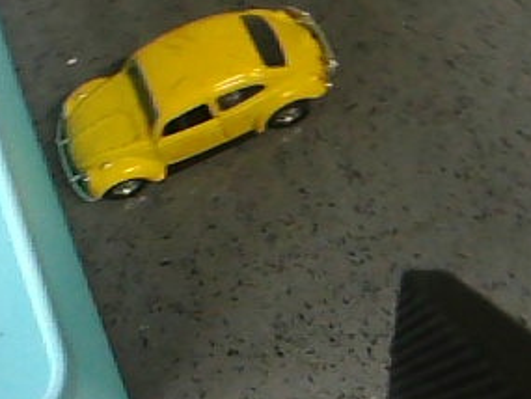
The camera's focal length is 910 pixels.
Prompt: Determine the length of the beetle. Use inches.
Response: 4.5 inches

Prompt: Jaw opening for the beetle (inches)?
Response: 1.8 inches

